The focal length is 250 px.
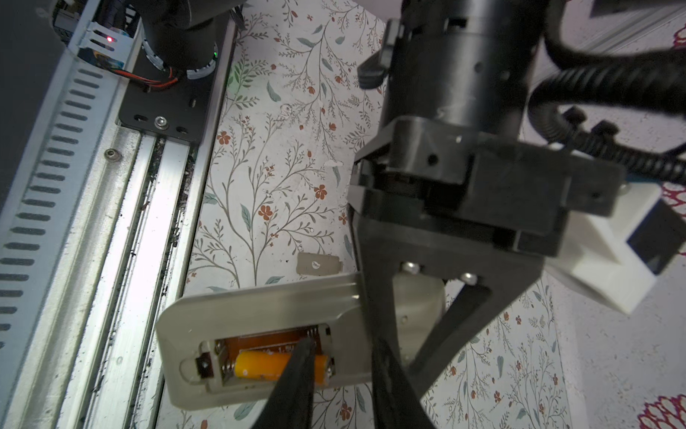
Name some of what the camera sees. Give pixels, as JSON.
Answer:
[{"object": "remote", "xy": [259, 305]}]

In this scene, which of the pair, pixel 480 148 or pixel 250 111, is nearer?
pixel 480 148

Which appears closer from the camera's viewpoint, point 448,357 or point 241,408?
point 448,357

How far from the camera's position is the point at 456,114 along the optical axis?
8.5 centimetres

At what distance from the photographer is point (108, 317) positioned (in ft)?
0.694

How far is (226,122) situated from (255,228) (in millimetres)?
123

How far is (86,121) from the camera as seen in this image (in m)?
0.229

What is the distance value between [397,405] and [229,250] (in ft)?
0.799

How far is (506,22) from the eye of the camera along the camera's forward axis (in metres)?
0.081

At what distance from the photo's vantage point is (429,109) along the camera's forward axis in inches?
3.47

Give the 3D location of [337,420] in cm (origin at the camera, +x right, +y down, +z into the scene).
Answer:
(-0.6, 21.7, 28.5)

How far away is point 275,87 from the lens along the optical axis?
333 millimetres

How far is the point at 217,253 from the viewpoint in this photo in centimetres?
26.1

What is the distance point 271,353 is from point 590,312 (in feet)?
2.378

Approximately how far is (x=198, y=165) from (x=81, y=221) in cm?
10.4

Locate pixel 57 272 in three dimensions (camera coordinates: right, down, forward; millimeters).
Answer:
(-231, 44, 202)

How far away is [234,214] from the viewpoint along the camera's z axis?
0.276 meters

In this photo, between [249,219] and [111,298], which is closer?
[111,298]
